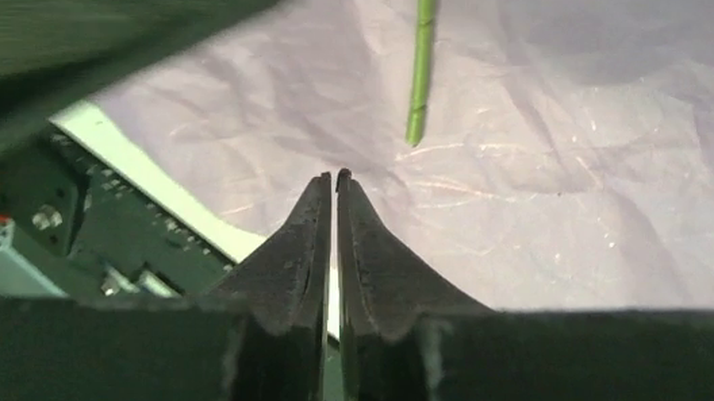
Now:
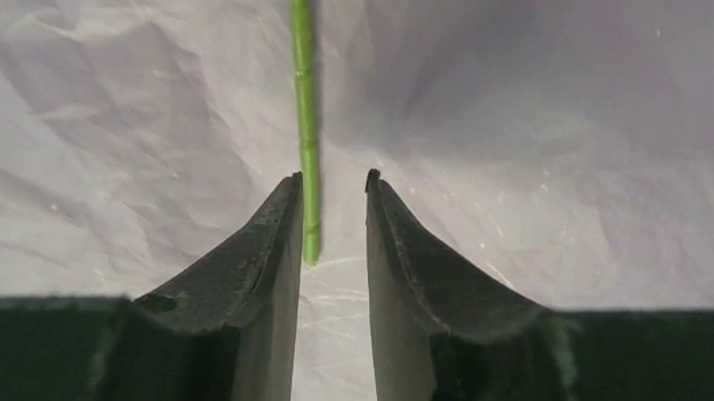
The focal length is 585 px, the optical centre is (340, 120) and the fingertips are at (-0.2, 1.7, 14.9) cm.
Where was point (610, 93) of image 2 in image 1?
out of view
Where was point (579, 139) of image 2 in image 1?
[681, 33]
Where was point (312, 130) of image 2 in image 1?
[430, 11]
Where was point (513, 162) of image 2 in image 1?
[612, 53]
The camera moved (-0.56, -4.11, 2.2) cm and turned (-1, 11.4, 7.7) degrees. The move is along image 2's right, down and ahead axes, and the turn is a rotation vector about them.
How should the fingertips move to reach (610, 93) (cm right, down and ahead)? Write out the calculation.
Match in image 1: out of view, so can't triangulate
Depth ≈ 13.9 cm
Right of the camera = (x - centre x) × depth / focal length = (610 - 340) × 13.9 / 585 = 6.4 cm
Down from the camera = (y - centre y) × depth / focal length = (93 - 120) × 13.9 / 585 = -0.6 cm
From the fingertips = (right, down, depth) - fingertips = (6.4, -0.6, 13.9) - (-0.2, 1.7, 14.9) = (6.6, -2.3, -1.0) cm
Between the fingers? no
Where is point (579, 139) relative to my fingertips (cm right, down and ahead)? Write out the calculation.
Match in image 1: (681, 33)
Lens distortion: small
With the camera's turn undone = (681, 33) rotated by (1, -11.4, -7.7) degrees = (527, -3)
Shift in y = -3 - 139 = -142 px
Pixels from centre = -3 - 120 = -123 px
Depth = (focal length × move down - pixels from centre × move ahead) / shift = (585 × (-4.11) - (-123) × 2.2) / (-142) = (-2404.35 - (-270.6)) / (-142) = -2133.75 / (-142) = 15.0 cm
Right of the camera = (x - centre x) × depth / focal length = (579 - 340) × 15.0 / 585 = 6.1 cm
Down from the camera = (y - centre y) × depth / focal length = (139 - 120) × 15.0 / 585 = 0.5 cm
From the fingertips = (right, down, depth) - fingertips = (6.1, 0.5, 15.0) - (-0.2, 1.7, 14.9) = (6.3, -1.2, 0.1) cm
Between the fingers? no
